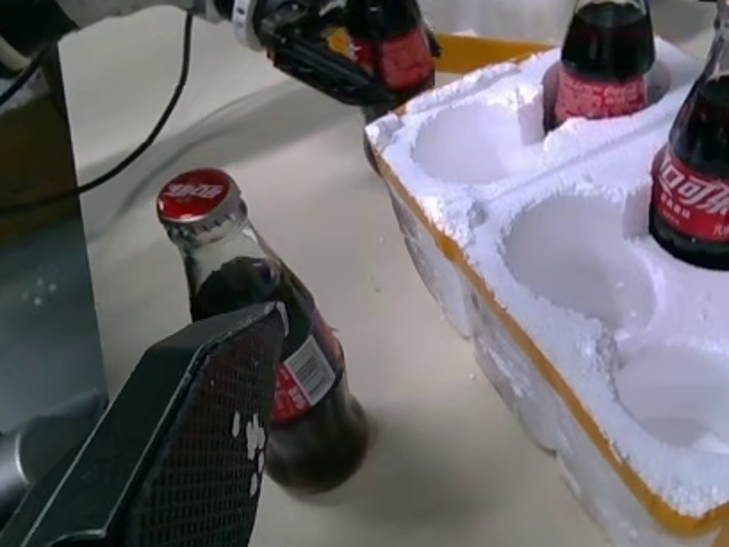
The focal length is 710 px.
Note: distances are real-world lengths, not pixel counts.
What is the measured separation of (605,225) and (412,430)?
0.141 meters

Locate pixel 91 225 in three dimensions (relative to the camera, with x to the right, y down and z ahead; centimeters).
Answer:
(-19.4, -3.4, 52.0)

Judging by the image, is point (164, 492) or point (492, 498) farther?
point (492, 498)

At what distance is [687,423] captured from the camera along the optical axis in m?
0.248

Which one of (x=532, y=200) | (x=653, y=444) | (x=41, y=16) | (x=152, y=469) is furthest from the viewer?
(x=41, y=16)

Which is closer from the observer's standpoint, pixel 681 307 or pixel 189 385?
pixel 189 385

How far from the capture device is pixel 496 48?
0.518m

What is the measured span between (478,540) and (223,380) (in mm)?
271

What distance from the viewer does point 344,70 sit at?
0.427 m

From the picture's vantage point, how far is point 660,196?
0.990 ft

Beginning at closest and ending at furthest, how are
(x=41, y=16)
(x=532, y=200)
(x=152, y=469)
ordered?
(x=152, y=469) → (x=532, y=200) → (x=41, y=16)

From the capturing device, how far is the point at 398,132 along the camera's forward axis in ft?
1.174

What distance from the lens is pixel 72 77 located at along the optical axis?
668 millimetres

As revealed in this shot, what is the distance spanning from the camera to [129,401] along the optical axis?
0.071 metres

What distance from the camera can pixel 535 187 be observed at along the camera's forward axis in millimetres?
322

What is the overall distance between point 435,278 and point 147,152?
0.301m

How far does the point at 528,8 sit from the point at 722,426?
0.346 meters

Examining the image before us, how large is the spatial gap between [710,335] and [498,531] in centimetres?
12.9

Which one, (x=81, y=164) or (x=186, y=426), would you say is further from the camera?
(x=81, y=164)

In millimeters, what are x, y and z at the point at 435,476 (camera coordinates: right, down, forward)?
(35, 100, 341)

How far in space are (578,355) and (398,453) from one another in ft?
0.424

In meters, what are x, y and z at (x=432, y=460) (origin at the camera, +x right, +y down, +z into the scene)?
(0.034, 0.093, 0.347)

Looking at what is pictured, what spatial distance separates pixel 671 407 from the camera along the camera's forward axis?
0.255 m
